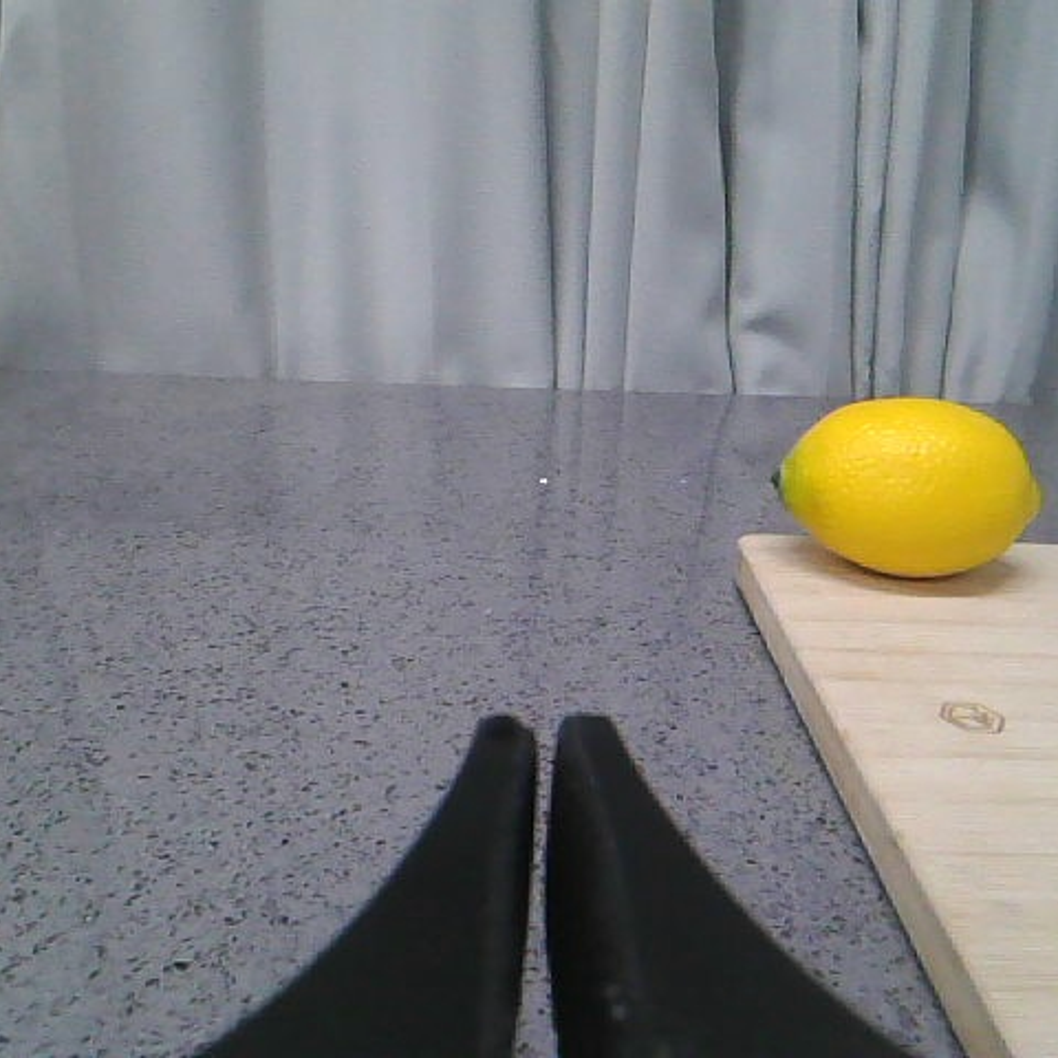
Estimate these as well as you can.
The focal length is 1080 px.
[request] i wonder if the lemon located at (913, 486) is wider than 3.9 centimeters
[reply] yes
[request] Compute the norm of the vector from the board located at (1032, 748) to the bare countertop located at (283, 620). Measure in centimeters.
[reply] about 24.3 centimeters
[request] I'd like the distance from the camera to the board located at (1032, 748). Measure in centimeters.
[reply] about 29.3 centimeters
